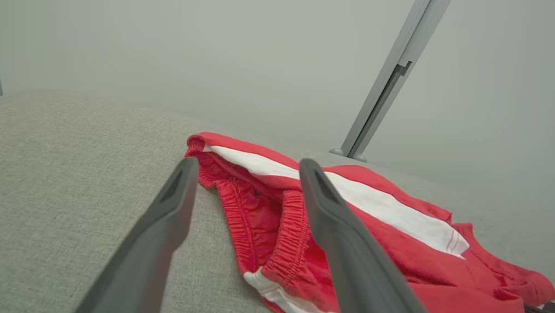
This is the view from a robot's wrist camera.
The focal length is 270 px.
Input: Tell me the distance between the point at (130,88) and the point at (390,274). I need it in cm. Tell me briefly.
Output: Close to 76.6 centimetres.
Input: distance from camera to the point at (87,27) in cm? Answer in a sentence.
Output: That's 59.8 centimetres.
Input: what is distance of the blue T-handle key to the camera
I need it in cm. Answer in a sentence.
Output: I can't tell, because I don't see any blue T-handle key.
